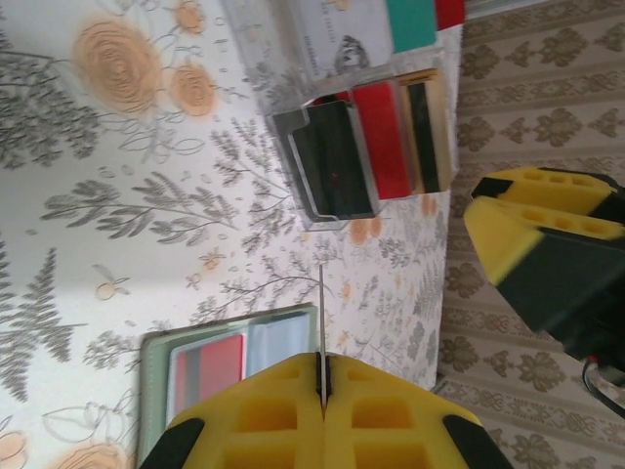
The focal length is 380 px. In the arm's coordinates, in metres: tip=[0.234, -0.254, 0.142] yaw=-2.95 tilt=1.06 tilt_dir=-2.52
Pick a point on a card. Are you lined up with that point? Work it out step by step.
Card: pixel (344, 33)
Going straight down, the gripper lands at: (67, 306)
Error right in the image ≈ 0.140 m
Error up in the image ≈ 0.148 m
Image right, in the arm's axes = (cos(yaw), sin(yaw)) = (cos(-2.95), sin(-2.95)) = (-0.982, -0.190)
Image up, in the arm's axes = (-sin(yaw), cos(yaw)) = (0.190, -0.982)
Move = error right × image right + error up × image up = 0.140 × (-0.982, -0.190) + 0.148 × (0.190, -0.982) = (-0.109, -0.172) m
Target = tip + move = (0.234, -0.254) + (-0.109, -0.172) = (0.125, -0.426) m
Distance to move = √((-0.109)² + (-0.172)²) = 0.204 m
Lined up (within 0.02 m)? 0.204 ≥ 0.02, so no
